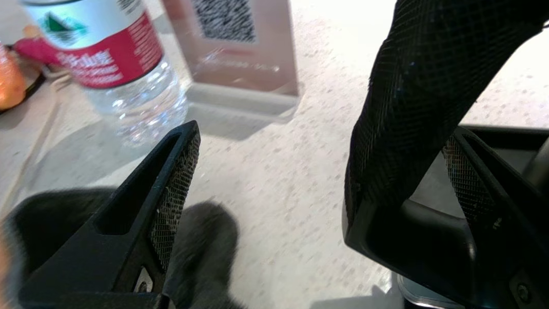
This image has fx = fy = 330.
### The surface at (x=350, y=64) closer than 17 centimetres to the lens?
Nope

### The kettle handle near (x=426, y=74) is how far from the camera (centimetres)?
Estimated at 6 centimetres.

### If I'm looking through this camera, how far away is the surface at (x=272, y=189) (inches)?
Close to 9 inches.

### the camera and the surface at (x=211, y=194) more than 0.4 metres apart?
Nope

